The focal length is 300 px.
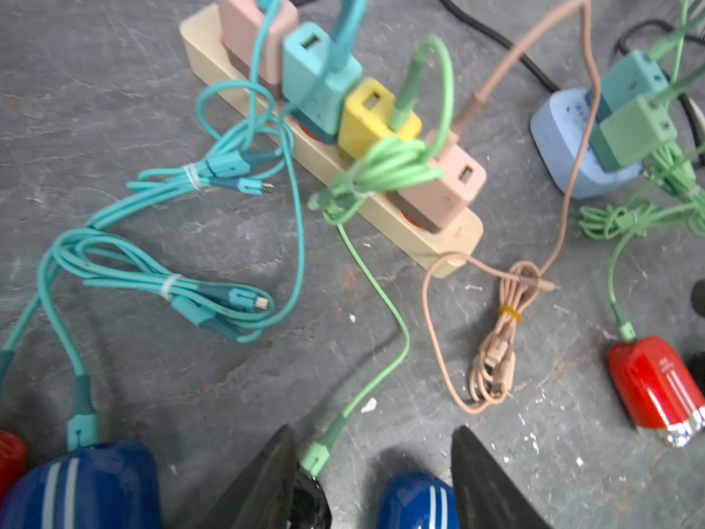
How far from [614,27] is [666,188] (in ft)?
0.912

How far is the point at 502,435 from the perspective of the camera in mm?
202

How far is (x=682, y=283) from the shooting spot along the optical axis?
278 mm

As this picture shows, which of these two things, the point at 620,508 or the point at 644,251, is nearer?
the point at 620,508

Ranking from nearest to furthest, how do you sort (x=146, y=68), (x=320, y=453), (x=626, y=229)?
(x=320, y=453)
(x=146, y=68)
(x=626, y=229)

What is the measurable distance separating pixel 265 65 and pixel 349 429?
210mm

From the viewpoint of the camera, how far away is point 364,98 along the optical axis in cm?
15.9

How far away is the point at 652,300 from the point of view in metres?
0.264

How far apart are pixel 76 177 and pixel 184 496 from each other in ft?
0.622

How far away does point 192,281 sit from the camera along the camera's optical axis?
0.584 ft

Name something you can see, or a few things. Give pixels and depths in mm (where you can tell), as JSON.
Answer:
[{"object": "yellow adapter", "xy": [367, 118], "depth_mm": 156}, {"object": "green cable", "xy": [405, 339]}]

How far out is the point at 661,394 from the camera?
0.661 feet

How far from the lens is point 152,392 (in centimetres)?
17.4

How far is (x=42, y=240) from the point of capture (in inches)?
7.33

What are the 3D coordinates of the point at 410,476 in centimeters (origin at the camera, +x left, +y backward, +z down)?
(-3.5, -17.4, 11.9)

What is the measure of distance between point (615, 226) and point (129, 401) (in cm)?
38.7

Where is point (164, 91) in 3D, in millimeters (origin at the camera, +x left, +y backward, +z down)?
(136, -228, -118)

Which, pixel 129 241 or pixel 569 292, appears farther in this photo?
pixel 569 292
